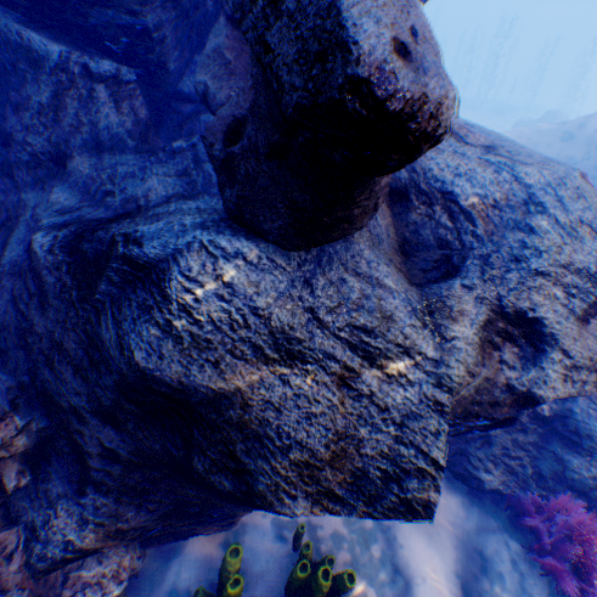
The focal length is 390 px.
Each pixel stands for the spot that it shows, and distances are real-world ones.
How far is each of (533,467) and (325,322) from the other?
357 centimetres

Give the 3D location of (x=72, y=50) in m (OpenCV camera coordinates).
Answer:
(-1.94, -2.15, 3.39)

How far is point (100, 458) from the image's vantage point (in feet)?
8.60

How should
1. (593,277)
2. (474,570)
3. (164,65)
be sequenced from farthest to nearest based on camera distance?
1. (164,65)
2. (474,570)
3. (593,277)

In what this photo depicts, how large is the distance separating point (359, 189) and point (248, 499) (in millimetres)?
1693

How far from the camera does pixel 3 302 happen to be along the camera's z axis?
3.21 metres

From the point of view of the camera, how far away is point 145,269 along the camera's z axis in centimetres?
210

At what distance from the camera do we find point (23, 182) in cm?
372

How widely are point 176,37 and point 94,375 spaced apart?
354 cm

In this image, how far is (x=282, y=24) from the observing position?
1.18 metres

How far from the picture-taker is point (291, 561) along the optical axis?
11.7 feet

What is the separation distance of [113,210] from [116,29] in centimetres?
194

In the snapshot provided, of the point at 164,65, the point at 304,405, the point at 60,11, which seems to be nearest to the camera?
the point at 304,405

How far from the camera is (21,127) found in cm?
366

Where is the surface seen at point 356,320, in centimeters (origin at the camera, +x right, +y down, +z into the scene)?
(33, 12, 216)

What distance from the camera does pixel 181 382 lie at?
6.66 ft

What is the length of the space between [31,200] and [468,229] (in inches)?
147

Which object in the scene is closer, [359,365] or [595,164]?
[359,365]

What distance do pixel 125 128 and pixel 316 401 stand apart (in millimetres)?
3022

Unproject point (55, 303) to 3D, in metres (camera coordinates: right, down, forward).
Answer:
(-1.56, 0.02, 2.63)

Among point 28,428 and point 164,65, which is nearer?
point 28,428

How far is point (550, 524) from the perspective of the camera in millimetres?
3964

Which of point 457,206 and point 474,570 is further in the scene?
point 474,570
